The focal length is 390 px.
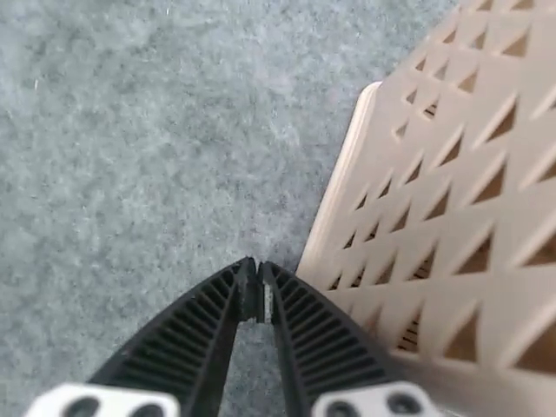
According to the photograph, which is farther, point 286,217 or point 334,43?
point 334,43

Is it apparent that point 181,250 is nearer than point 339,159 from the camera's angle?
Yes

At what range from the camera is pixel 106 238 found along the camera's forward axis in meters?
0.14

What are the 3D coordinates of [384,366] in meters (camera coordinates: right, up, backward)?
(0.021, -0.034, -0.085)

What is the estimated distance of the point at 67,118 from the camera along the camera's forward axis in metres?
0.15

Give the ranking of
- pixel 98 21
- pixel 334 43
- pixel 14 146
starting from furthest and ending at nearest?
pixel 334 43 → pixel 98 21 → pixel 14 146

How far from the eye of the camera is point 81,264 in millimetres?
141

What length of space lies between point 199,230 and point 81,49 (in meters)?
0.09

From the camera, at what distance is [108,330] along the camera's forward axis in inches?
5.43

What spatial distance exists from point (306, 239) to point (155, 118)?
0.265 feet

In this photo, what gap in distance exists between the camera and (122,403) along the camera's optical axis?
0.232 ft

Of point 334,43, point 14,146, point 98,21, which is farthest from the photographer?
point 334,43

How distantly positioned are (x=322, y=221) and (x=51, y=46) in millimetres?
131

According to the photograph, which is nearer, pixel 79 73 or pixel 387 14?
pixel 79 73

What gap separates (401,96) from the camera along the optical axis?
0.490ft

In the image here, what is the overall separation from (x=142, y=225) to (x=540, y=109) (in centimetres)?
13.1

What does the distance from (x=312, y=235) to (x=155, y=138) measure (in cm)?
7.7

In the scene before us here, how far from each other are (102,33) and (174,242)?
0.09m

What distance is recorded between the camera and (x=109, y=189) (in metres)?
0.15

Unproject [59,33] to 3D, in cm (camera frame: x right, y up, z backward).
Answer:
(-9.2, 7.2, -16.0)

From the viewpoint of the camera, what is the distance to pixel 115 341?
0.14 meters

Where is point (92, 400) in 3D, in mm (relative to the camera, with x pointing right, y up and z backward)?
(-35, -35, -72)

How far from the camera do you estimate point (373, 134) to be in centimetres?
16.6
